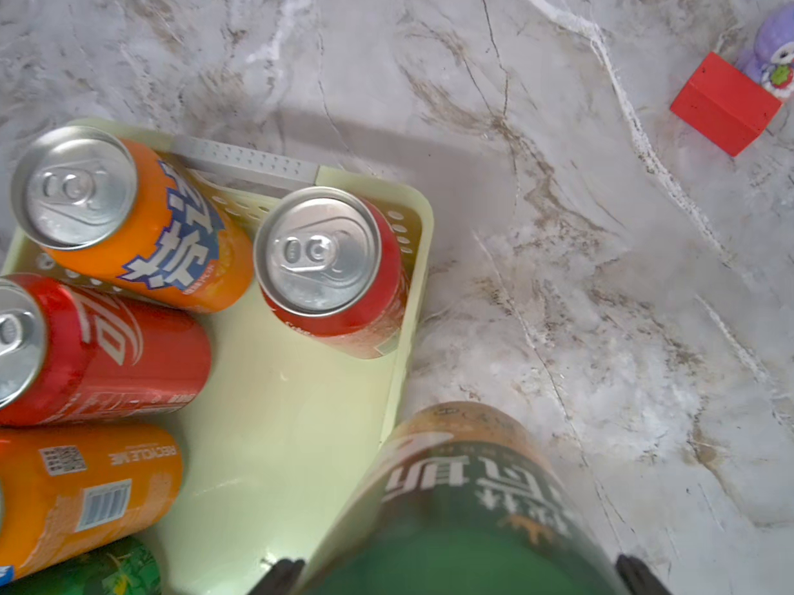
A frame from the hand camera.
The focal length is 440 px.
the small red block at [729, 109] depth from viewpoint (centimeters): 28.7
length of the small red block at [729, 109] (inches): 2.3
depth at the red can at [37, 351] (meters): 0.180
